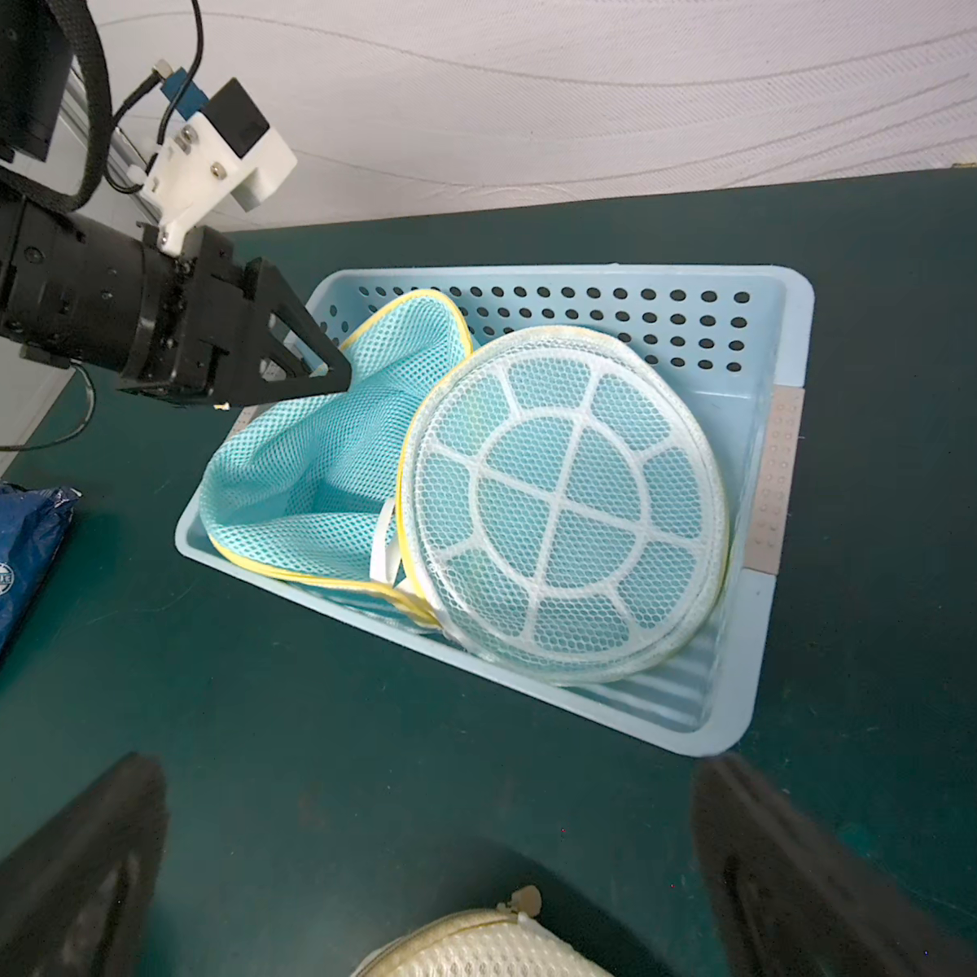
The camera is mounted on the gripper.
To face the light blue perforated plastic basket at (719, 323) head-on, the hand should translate seventeen centimetres right and two centimetres up.
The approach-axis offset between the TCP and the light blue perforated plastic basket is twenty-six centimetres.
